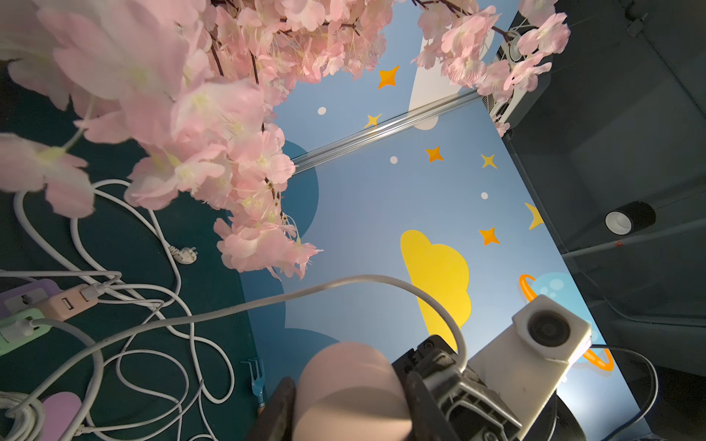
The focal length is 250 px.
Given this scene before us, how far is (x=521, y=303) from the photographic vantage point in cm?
70.2

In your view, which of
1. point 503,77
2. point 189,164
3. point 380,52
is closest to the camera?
point 189,164

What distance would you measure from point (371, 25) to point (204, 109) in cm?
36.0

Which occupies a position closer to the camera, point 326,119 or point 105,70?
point 105,70

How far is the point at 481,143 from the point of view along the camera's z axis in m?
0.790

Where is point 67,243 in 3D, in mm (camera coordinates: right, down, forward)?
(-378, 3, 332)

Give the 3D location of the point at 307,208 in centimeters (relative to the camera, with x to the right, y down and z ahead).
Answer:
(-13.2, -9.5, 80.9)

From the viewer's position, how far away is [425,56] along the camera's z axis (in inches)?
12.39

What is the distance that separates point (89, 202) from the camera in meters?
0.106

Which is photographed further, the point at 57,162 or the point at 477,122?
the point at 477,122

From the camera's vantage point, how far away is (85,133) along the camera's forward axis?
9.9cm

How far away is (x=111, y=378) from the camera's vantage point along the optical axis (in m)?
0.333

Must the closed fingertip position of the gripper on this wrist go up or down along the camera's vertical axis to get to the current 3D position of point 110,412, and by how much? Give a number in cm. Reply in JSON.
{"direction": "down", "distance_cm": 15.8}

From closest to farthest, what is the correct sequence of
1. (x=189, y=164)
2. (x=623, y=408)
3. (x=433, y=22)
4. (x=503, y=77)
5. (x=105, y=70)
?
(x=105, y=70) < (x=189, y=164) < (x=503, y=77) < (x=433, y=22) < (x=623, y=408)

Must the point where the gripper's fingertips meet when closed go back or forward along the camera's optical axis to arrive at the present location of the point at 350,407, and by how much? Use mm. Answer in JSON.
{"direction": "back", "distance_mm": 22}

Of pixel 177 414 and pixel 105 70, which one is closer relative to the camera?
pixel 105 70

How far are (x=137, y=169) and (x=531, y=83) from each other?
0.391 metres

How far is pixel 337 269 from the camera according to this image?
2.520ft

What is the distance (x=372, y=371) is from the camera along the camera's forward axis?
7.9 cm

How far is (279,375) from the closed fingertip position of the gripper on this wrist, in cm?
73.5

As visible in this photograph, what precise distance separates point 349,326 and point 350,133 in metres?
0.566

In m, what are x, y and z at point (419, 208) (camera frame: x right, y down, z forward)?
(0.222, -0.090, 0.775)

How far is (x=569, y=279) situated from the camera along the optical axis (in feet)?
2.296

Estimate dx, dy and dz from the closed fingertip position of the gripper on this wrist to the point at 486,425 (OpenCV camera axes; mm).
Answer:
(81, 51, 49)

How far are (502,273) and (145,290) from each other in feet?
2.789

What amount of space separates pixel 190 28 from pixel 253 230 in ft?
0.357

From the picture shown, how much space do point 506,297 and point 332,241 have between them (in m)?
0.532
